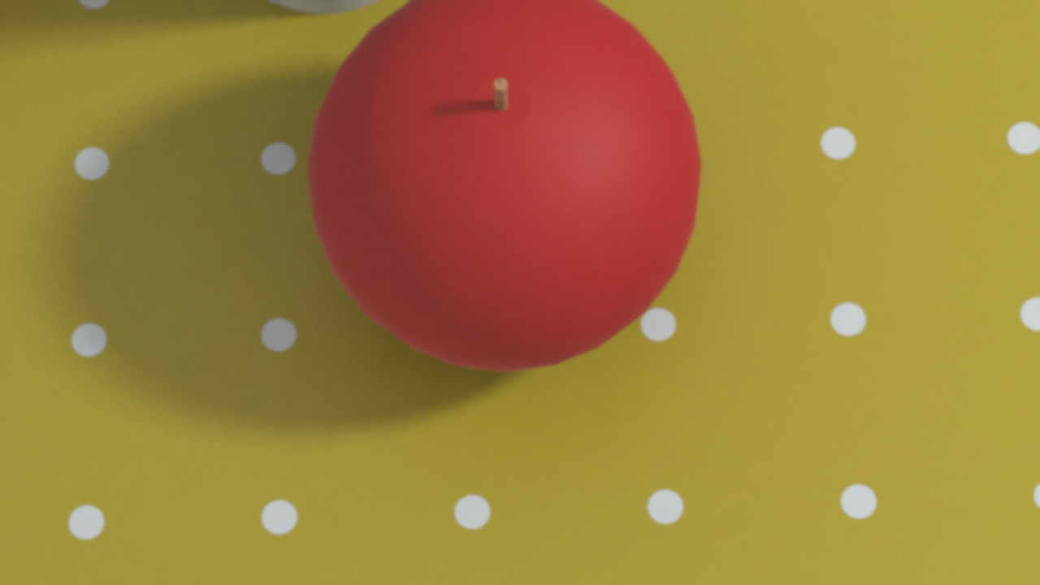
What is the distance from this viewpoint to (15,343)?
0.78m

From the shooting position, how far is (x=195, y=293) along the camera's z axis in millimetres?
784

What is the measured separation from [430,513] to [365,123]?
8.8cm

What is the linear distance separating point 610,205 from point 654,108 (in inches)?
0.91

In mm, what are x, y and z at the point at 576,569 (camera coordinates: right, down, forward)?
(11, 56, 763)

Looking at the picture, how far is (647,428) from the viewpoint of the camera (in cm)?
77.3

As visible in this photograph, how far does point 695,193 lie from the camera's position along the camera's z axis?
2.439 ft

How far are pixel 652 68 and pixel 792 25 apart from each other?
0.07m

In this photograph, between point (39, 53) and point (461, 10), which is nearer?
point (461, 10)

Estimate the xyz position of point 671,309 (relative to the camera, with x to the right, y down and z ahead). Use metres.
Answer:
(0.032, 0.003, 0.781)

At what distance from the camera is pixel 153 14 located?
2.643 feet

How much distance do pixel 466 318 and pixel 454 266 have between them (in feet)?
0.04

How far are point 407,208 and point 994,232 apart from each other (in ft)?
0.45

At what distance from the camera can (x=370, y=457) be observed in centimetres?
77.1

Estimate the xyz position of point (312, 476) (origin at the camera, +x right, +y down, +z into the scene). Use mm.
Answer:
(-43, 38, 770)

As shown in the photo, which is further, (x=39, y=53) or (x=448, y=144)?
(x=39, y=53)

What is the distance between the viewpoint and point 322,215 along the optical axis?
2.426 feet

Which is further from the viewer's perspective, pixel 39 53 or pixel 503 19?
pixel 39 53

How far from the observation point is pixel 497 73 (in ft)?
2.37

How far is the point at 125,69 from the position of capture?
80.1cm

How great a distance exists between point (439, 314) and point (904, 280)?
0.11 metres
